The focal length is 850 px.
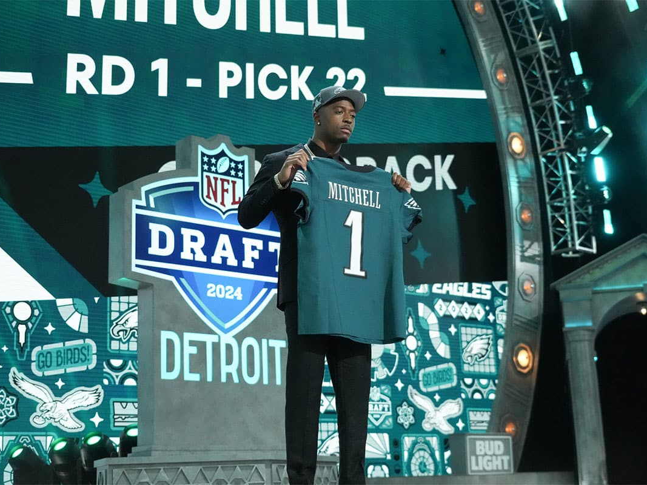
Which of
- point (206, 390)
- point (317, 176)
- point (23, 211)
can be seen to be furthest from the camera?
point (23, 211)

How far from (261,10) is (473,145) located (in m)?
2.75

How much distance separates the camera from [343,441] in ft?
6.85

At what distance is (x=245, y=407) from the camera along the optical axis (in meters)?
4.34

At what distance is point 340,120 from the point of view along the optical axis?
86.7 inches

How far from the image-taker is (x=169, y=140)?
28.3 feet

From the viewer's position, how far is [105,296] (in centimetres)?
803

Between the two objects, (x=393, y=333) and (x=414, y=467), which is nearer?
(x=393, y=333)

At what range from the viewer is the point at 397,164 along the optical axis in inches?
361

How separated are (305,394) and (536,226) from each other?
7.59m

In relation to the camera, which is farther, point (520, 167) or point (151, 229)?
point (520, 167)

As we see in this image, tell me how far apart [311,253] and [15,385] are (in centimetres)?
622

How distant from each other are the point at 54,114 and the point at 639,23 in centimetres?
600

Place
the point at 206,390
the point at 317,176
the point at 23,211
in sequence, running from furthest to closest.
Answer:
the point at 23,211, the point at 206,390, the point at 317,176

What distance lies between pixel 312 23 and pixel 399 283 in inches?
292

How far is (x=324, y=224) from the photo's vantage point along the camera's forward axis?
7.11 feet

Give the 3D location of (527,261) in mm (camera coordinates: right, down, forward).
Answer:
(2191, 205, 9095)

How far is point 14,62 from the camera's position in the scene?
8.35 meters

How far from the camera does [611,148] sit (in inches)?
356

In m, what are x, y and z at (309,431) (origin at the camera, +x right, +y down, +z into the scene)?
(-0.03, 0.46, 2.06)

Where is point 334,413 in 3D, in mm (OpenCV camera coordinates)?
(107, 1667, 8288)

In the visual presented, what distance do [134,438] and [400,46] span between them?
199 inches

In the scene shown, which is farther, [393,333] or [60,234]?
[60,234]
